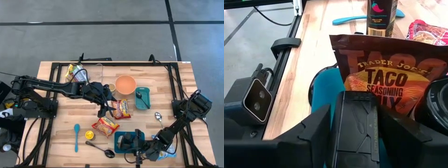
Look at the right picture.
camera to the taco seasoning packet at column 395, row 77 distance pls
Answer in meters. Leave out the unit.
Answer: 0.115
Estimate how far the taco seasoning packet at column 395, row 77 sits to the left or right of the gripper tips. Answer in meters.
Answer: right 0.031
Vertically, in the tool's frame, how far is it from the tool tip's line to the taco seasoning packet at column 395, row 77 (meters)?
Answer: up 0.020
